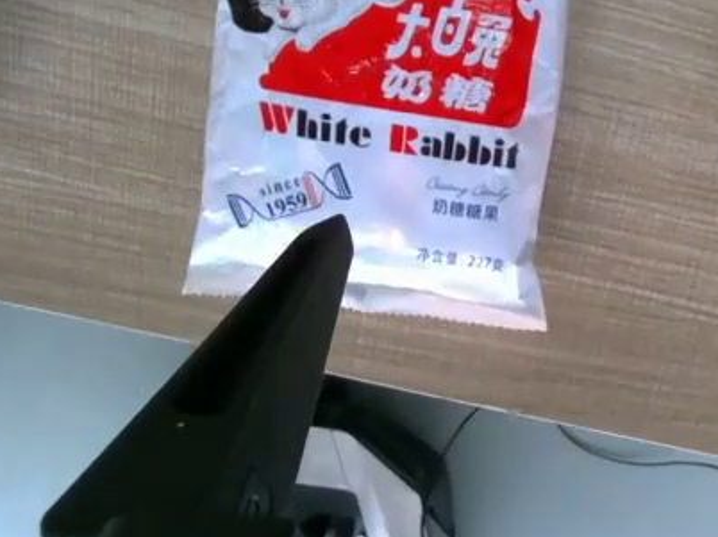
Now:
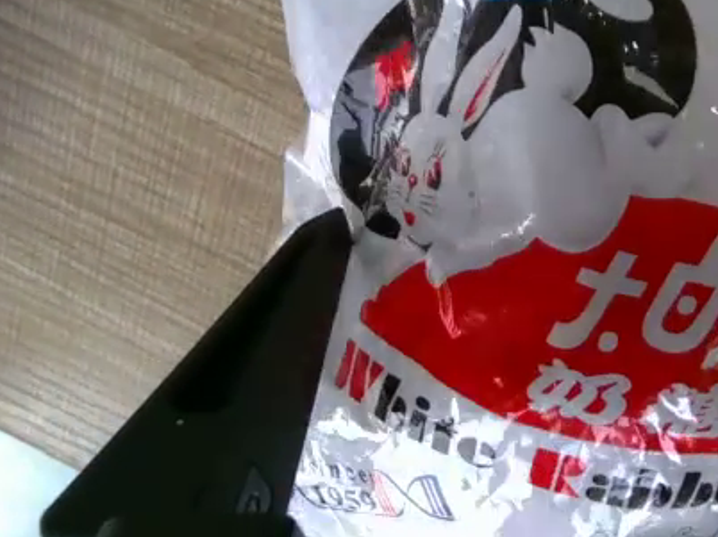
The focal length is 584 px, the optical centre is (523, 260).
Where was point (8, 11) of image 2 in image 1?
out of view
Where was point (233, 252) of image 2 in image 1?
[183, 119]
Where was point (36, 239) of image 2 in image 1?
[40, 147]
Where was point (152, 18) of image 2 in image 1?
out of view
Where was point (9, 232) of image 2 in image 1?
[19, 147]
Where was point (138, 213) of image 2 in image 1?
[113, 108]
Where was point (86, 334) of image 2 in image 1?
[87, 209]
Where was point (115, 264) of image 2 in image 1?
[101, 150]
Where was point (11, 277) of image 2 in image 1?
[24, 181]
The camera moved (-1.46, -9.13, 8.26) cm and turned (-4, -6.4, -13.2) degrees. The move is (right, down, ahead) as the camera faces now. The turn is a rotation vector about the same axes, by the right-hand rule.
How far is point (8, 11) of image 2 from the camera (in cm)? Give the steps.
In image 1: out of view, so can't triangulate
Depth by eye ~ 13.5 cm
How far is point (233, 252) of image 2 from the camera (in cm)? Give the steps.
In image 1: (183, 119)
Lens distortion: small
Without the rotation = (183, 119) rotated by (4, 6.4, 13.2) degrees = (302, 19)
Parallax in y = 19 - 252 = -233 px
Pixels from centre = 19 - 260 = -241 px
Depth = (focal length * move down - pixels from centre * move ahead) / parallax = (584 * (-9.13) - (-241) * 8.26) / (-233) = (-5331.92 - (-1990.66)) / (-233) = -3341.26 / (-233) = 14.3 cm
